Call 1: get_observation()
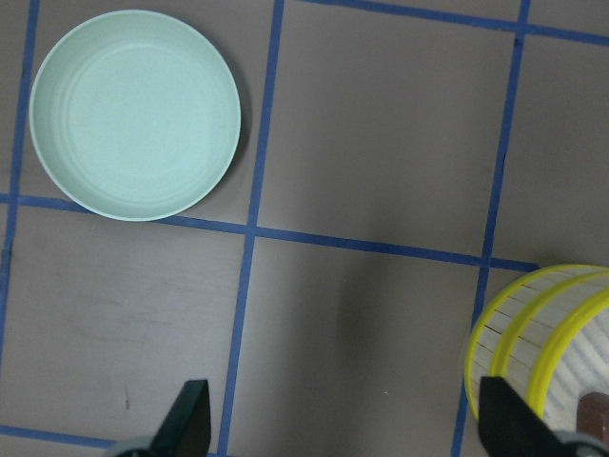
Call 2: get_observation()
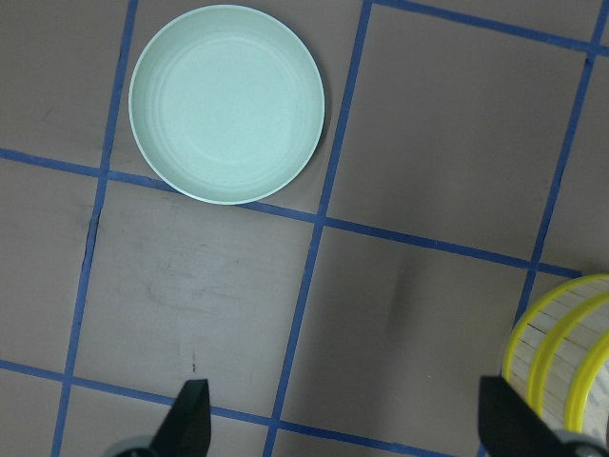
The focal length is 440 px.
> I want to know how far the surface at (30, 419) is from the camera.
about 50.9 cm
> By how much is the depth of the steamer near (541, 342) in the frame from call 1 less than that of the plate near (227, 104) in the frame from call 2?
12.6 cm
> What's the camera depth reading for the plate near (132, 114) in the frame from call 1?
about 44.0 cm
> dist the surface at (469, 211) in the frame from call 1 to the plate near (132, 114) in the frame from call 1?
about 35.5 cm
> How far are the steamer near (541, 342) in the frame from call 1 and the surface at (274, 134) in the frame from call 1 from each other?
about 30.3 cm
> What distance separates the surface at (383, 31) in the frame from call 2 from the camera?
about 46.7 cm
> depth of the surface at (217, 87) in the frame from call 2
about 47.0 cm
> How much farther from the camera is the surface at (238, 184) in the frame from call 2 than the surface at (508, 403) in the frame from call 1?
34.9 cm
